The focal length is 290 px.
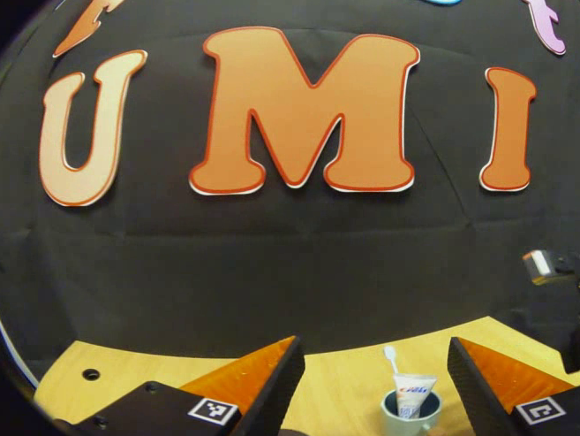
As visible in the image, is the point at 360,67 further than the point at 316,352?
No

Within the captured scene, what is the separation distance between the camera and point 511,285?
22.38 inches

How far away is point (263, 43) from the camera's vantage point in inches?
16.13

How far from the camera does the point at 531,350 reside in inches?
15.99

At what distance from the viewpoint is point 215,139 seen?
444 millimetres

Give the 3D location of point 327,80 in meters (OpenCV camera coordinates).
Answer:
(0.048, -0.263, 0.427)

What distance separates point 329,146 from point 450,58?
0.33 metres

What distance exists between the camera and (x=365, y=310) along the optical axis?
551mm

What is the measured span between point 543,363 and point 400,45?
0.83 metres

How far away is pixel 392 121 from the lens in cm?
44.8

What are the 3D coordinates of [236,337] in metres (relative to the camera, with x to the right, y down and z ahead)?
(-0.125, 0.269, 0.527)

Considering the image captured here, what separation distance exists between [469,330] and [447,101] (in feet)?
2.10

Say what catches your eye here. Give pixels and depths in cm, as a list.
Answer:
- cup (410,427): 25.0 cm

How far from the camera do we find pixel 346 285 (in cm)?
53.2

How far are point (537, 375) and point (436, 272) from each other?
532mm

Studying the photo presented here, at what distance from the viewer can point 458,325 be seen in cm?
59.1
